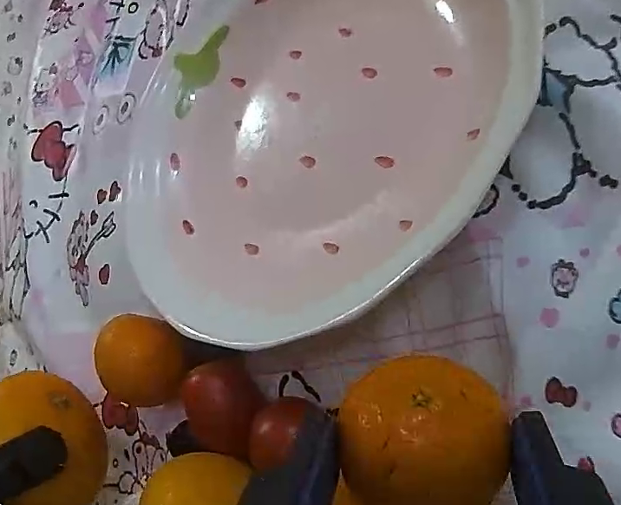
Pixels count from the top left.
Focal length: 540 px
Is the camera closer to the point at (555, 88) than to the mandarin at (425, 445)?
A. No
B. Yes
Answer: A
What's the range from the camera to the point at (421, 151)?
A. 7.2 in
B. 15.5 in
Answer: A
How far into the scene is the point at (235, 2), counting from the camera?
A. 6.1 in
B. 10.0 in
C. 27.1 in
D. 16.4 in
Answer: B
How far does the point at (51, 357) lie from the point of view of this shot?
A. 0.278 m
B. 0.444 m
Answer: A
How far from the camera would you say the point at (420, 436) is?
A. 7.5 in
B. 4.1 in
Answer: B
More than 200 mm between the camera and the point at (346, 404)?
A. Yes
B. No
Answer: B
